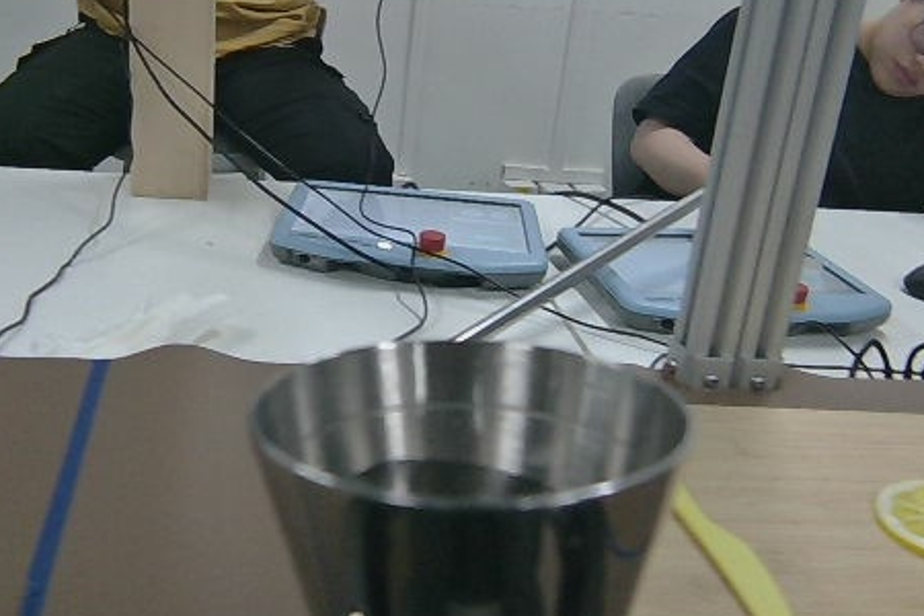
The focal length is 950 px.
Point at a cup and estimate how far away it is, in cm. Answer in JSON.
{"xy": [499, 483], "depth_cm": 14.5}
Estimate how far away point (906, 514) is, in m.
0.469
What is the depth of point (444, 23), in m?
2.453
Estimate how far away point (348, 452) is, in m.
0.142
